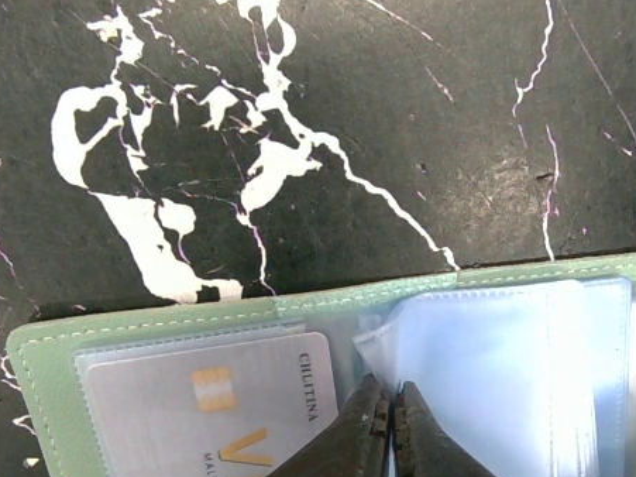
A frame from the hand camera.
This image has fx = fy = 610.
Prompt: How much do the fingers need to go left or right to get in line with the thin credit card in millimeters? A rough figure will do.
Response: That's 44 millimetres left.

